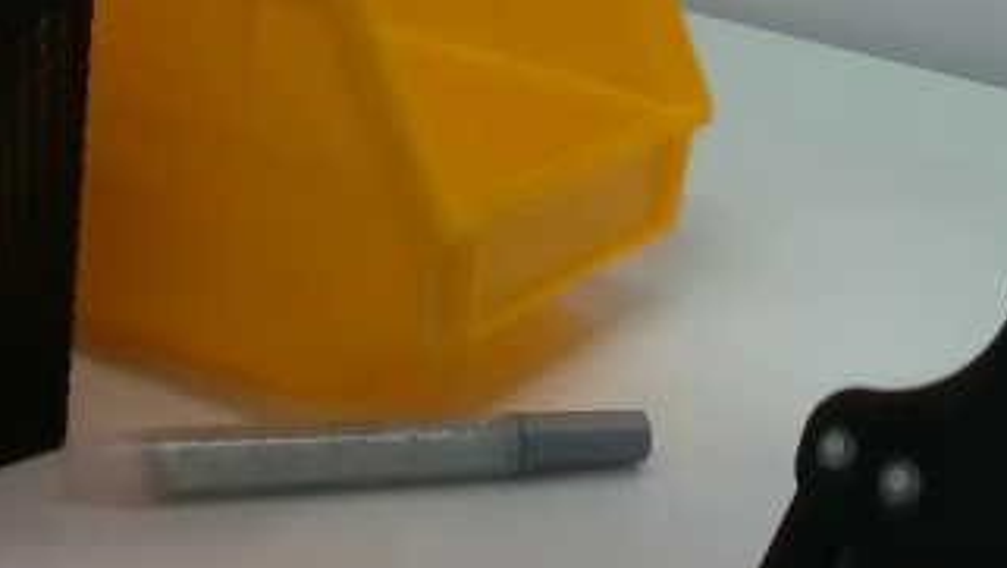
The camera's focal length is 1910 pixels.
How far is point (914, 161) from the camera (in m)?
0.74
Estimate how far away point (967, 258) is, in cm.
64.0
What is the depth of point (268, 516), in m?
0.41
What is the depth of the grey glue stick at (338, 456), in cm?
42.2
